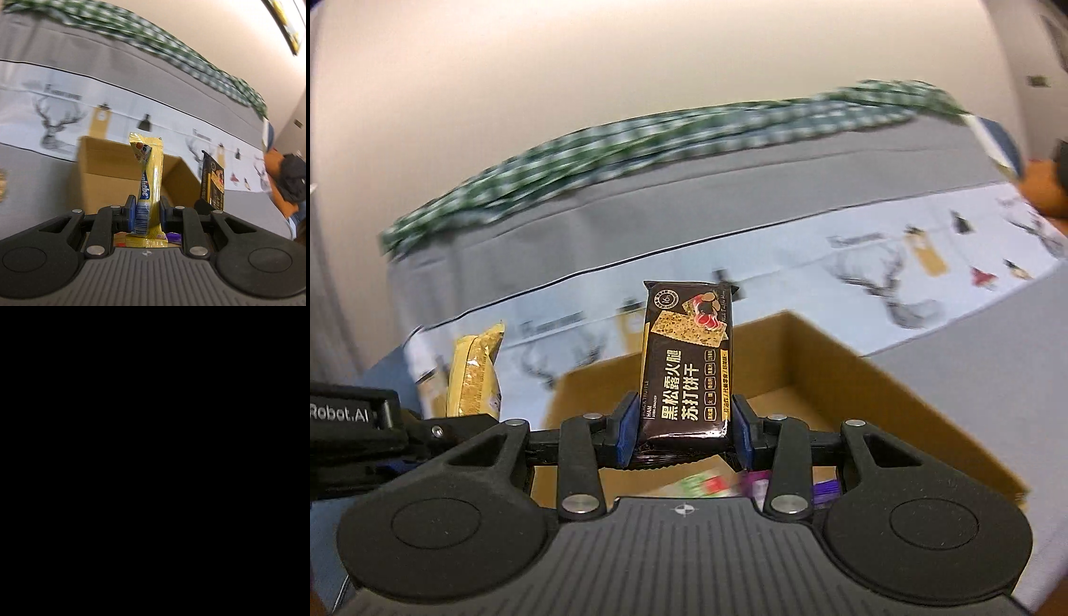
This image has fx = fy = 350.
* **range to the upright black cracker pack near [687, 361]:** 14.5 centimeters
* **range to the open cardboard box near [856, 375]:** 28.3 centimeters
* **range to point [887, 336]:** 53.4 centimeters
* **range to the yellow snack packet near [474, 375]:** 14.8 centimeters
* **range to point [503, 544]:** 4.2 centimeters
